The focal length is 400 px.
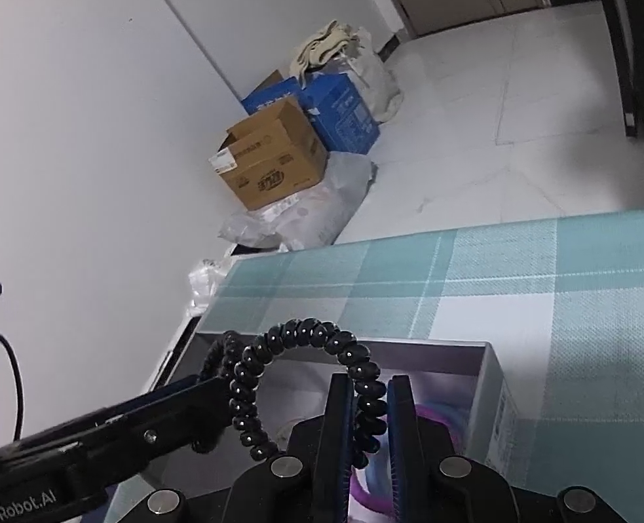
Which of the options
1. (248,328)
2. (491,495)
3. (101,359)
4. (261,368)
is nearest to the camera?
(491,495)

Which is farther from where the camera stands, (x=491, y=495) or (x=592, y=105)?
(x=592, y=105)

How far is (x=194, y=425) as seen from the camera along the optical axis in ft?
0.416

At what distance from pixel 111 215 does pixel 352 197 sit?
66.8 cm

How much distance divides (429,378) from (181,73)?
1.242 metres

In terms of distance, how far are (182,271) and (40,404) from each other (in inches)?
21.75

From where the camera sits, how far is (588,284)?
0.601ft

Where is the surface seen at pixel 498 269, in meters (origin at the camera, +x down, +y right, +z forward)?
(0.004, 0.106, 0.228)

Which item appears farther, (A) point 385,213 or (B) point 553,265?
(A) point 385,213

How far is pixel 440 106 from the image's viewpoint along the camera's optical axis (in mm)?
1372

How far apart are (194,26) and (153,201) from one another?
24.20 inches

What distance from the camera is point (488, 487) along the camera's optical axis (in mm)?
65

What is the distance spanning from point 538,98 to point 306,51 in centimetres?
80.5

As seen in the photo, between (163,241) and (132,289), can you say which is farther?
(163,241)

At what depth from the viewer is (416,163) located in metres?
1.181

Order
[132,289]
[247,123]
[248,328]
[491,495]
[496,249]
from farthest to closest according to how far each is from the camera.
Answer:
[247,123] > [132,289] > [248,328] > [496,249] > [491,495]

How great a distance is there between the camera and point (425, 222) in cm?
97.6

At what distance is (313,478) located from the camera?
0.075 metres

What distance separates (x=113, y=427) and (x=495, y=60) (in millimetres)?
1794

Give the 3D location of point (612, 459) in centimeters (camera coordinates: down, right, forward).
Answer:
(8.2, 11.9, 12.1)

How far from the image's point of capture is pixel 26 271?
773mm

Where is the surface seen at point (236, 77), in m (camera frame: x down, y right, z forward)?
(-0.639, -0.311, 1.283)

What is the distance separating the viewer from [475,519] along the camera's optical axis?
56 mm
